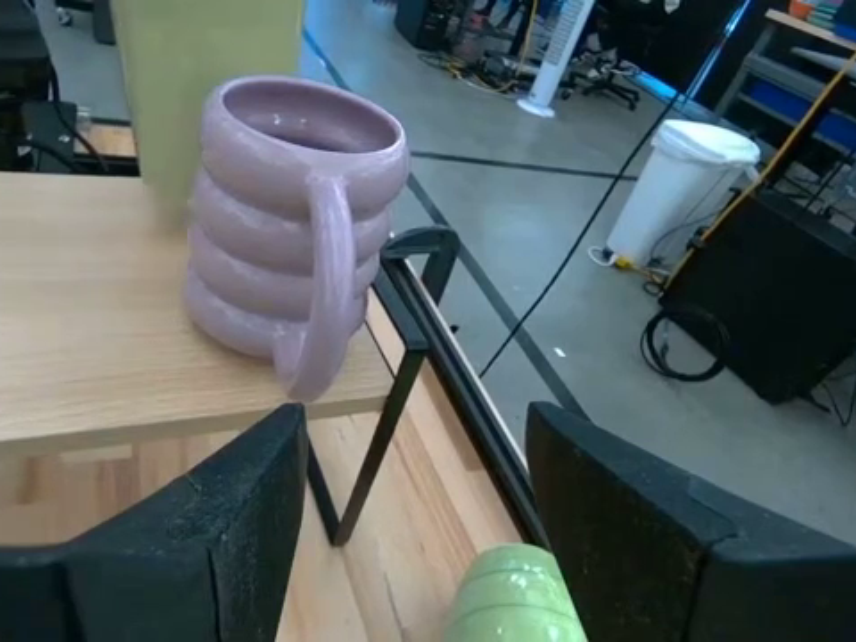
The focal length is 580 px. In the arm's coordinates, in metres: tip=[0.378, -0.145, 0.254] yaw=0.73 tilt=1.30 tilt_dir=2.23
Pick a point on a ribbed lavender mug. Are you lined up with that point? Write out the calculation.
Ribbed lavender mug: at (298, 181)
Spot straight below the gripper: below the image
Error right in the image ≈ -0.034 m
Error up in the image ≈ 0.114 m
Image right, in the arm's axes = (cos(yaw), sin(yaw)) = (cos(0.73), sin(0.73)) = (0.745, 0.667)
Image up, in the arm's axes = (-sin(yaw), cos(yaw)) = (-0.667, 0.745)
Move = error right * image right + error up * image up = -0.034 * (0.745, 0.667) + 0.114 * (-0.667, 0.745) = (-0.101, 0.062) m
Target = tip + move = (0.378, -0.145) + (-0.101, 0.062) = (0.277, -0.083) m
Distance to move = sqrt((-0.101)^2 + 0.062^2) = 0.119 m
Lined up (within 0.02 m)? 0.119 >= 0.02, so no
